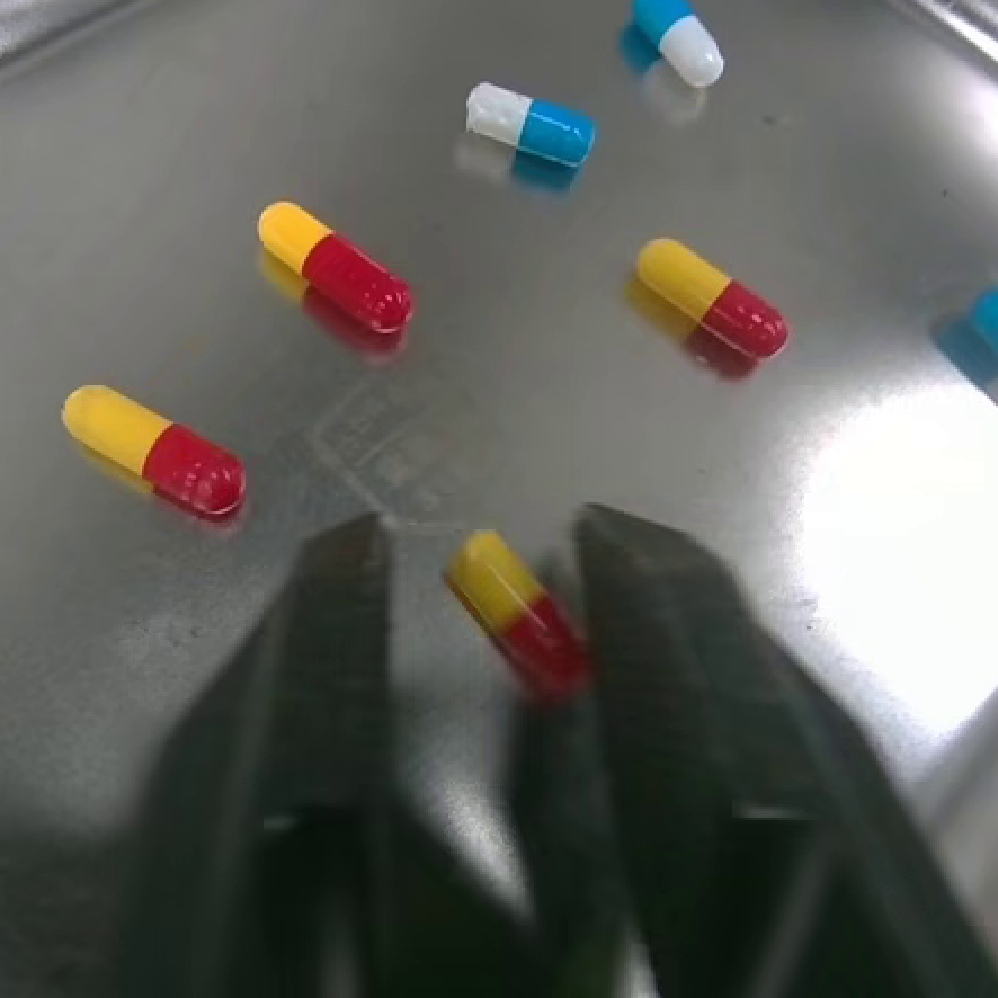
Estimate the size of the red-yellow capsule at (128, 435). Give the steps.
Actual span ≈ 2.5 cm
Opposite edges: (66, 399), (242, 501)
Span in the image = √((242 - 66)² + (501 - 399)²) = 203 px
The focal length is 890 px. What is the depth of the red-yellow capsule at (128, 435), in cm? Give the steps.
Distance from the camera = focal length × actual span / span in the image = 890 × 2.5 / 203 = 11.0 cm
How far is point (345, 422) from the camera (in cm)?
11.3
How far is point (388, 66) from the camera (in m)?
0.140
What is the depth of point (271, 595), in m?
0.103
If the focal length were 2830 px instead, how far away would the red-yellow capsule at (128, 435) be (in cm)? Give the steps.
Distance from the camera = focal length × actual span / span in the image = 2830 × 2.5 / 203 = 34.9 cm
